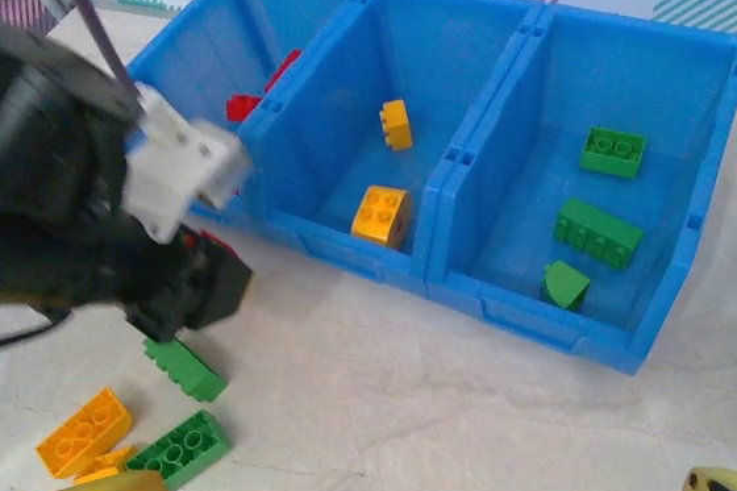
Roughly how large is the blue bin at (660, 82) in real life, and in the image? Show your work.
True size ≈ 24.8 cm
Edges: (532, 337), (628, 18)
Apparent size = √((628 − 532)² + (337 − 18)²) = 333 px
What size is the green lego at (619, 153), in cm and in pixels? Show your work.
True size ≈ 4.8 cm
Edges: (584, 146), (641, 158)
Apparent size = √((641 − 584)² + (158 − 146)²) = 58 px
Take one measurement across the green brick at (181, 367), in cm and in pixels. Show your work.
True size ≈ 2.3 cm
Edges: (171, 379), (193, 355)
Apparent size = √((193 − 171)² + (379 − 355)²) = 33 px
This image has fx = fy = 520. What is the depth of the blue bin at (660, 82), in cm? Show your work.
Distance = focal length × true size / apparent size = 520 × 24.8 / 333 = 38.7 cm
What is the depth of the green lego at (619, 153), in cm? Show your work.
Distance = focal length × true size / apparent size = 520 × 4.8 / 58 = 43.0 cm
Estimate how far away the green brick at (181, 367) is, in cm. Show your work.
Distance = focal length × true size / apparent size = 520 × 2.3 / 33 = 36.2 cm
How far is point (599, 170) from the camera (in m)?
0.447
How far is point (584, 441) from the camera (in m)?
0.353
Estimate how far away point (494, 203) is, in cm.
41.7
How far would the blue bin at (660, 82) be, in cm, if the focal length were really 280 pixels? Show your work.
Distance = focal length × true size / apparent size = 280 × 24.8 / 333 = 20.9 cm
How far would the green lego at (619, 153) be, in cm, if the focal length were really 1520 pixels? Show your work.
Distance = focal length × true size / apparent size = 1520 × 4.8 / 58 = 125.8 cm
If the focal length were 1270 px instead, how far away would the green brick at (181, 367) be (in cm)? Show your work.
Distance = focal length × true size / apparent size = 1270 × 2.3 / 33 = 88.5 cm
